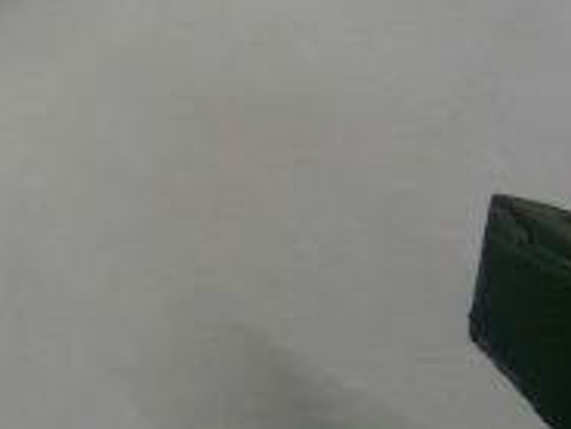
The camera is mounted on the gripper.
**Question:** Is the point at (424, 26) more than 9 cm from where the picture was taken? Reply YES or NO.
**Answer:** YES

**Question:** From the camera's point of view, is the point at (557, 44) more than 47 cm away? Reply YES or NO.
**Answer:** NO

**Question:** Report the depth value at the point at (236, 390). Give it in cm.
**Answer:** 13.7

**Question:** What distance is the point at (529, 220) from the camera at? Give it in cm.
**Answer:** 9.1

